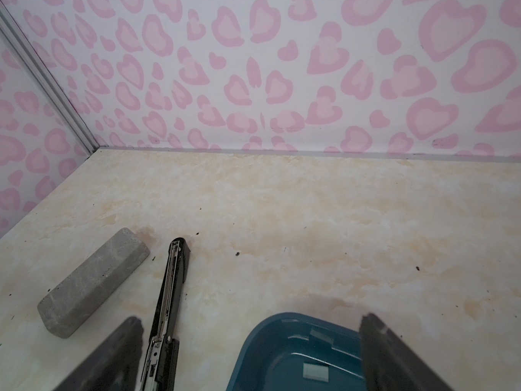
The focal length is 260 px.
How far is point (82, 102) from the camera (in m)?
0.73
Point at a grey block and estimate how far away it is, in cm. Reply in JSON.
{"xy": [68, 305], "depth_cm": 37.0}
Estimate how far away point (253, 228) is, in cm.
43.4
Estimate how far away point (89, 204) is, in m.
0.59
